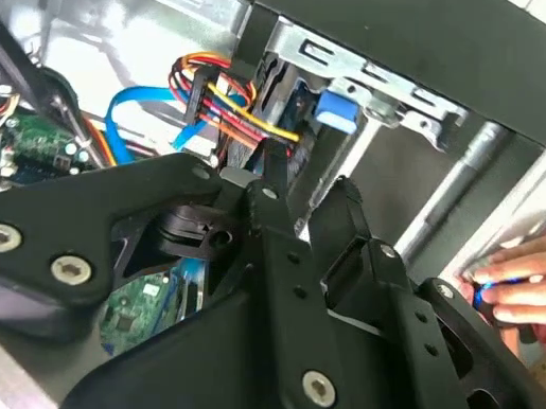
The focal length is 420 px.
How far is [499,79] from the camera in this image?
5.97 inches

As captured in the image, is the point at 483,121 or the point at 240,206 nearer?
the point at 240,206

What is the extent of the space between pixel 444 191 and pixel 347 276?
89 millimetres

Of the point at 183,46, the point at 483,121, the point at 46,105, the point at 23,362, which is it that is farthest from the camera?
the point at 183,46

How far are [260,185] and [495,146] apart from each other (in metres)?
0.108

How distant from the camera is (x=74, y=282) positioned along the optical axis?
0.065 m

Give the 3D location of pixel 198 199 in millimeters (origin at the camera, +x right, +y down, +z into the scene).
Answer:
(-19, -1, 106)

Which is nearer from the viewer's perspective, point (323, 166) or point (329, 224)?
point (329, 224)

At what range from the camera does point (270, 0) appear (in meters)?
0.133

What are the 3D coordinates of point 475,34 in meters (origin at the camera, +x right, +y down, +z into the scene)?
(0.070, -0.058, 0.143)

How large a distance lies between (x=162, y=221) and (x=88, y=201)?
2.2cm

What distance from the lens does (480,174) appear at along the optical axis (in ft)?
0.572

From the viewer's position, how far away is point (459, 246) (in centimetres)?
19.1

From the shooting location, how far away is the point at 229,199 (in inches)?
4.59

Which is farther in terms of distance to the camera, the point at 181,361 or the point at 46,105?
the point at 46,105

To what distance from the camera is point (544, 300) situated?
1.232 feet

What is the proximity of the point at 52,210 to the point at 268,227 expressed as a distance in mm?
45

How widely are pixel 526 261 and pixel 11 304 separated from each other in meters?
0.433

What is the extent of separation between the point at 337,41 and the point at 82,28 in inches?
8.80

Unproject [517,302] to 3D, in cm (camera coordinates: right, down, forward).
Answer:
(23.1, 9.2, 39.0)

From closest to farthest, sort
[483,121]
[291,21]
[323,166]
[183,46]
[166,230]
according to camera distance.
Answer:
[166,230]
[291,21]
[483,121]
[323,166]
[183,46]

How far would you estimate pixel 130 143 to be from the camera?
33.2 cm

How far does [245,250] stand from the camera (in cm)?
10.1
